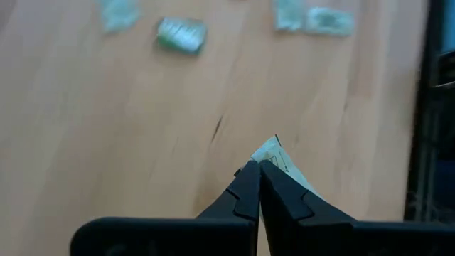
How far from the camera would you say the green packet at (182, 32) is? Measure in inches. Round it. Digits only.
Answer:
10
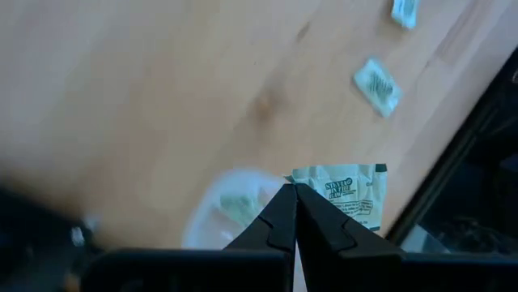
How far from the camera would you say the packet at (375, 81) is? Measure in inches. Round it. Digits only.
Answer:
11
